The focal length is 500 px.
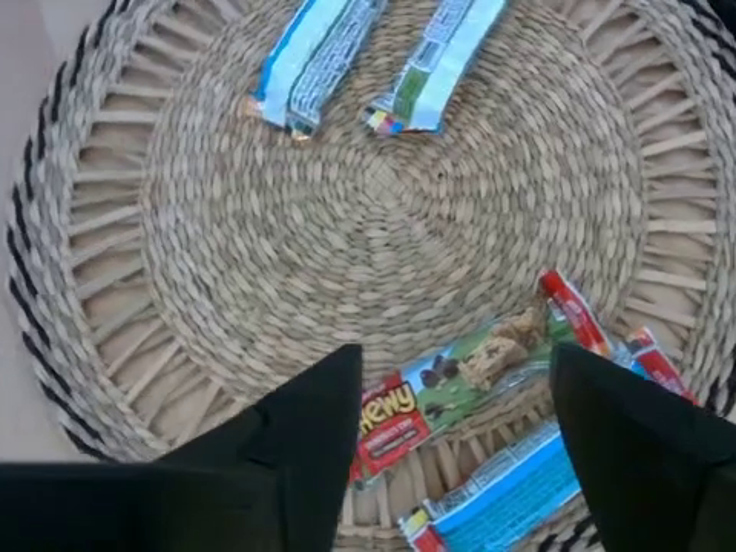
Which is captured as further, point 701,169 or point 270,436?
point 701,169

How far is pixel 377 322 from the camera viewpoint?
22.9cm

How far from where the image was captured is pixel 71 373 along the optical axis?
0.811ft

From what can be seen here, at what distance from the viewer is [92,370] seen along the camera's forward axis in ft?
0.806

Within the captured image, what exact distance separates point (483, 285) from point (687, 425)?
163 millimetres

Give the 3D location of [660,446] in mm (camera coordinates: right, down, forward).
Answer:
(39, 23, 62)

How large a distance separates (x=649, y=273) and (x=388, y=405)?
13.1 centimetres

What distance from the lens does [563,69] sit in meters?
0.241

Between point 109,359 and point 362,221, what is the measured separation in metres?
0.137

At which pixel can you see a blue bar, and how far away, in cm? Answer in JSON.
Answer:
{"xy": [511, 483], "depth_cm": 18.4}

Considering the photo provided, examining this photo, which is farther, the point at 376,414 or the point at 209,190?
the point at 209,190

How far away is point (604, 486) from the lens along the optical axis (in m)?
0.079

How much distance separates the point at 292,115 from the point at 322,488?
21.9 centimetres

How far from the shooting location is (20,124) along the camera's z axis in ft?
0.957

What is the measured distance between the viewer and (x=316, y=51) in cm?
24.9

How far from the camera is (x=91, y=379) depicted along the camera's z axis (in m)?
0.246

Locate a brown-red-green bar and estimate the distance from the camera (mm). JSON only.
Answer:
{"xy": [460, 381], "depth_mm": 201}

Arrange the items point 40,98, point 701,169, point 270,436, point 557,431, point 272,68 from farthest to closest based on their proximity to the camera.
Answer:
point 40,98 > point 272,68 > point 701,169 > point 557,431 > point 270,436

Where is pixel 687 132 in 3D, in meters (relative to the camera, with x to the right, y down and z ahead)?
(0.153, -0.069, 0.223)
